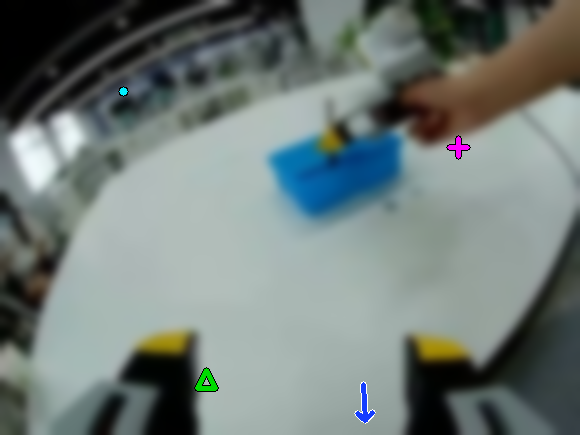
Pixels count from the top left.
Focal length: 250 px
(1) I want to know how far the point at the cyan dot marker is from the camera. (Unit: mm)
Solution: 4090
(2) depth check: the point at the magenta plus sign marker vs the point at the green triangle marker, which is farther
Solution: point at the magenta plus sign marker
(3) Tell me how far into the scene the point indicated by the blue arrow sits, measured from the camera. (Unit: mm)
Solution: 127
